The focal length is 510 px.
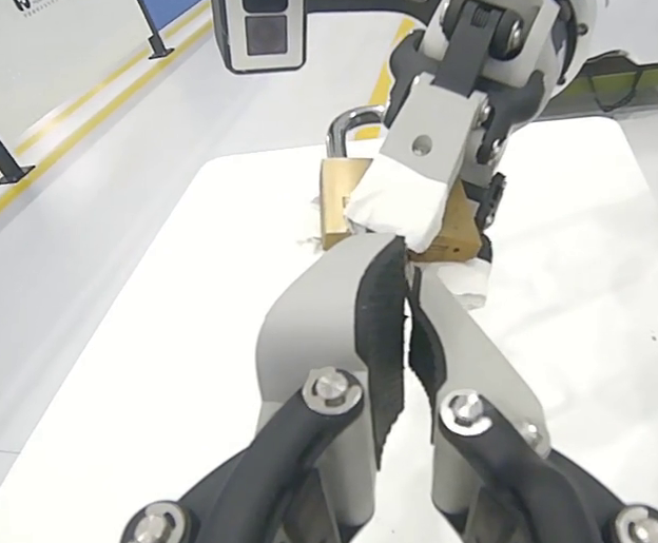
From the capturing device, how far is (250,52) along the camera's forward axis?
213 millimetres

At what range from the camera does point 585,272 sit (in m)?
0.443

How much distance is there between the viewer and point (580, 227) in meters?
0.488

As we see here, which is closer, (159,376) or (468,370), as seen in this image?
(468,370)

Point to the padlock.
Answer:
[340, 200]

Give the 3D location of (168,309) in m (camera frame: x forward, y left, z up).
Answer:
(0.559, 0.167, -0.040)

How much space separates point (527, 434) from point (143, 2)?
12.564 ft

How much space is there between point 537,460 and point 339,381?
35 millimetres

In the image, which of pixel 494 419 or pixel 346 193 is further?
pixel 346 193

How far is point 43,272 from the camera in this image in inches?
73.49

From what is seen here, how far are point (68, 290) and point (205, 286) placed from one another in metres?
1.384

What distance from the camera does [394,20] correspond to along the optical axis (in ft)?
9.987

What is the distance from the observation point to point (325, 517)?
82mm

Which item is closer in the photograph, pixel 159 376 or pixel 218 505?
pixel 218 505

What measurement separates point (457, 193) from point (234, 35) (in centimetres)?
11.8

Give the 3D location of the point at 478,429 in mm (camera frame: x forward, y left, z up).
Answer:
(80, -24, -26)

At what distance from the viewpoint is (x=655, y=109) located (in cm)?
171.3

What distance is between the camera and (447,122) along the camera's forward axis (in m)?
0.132
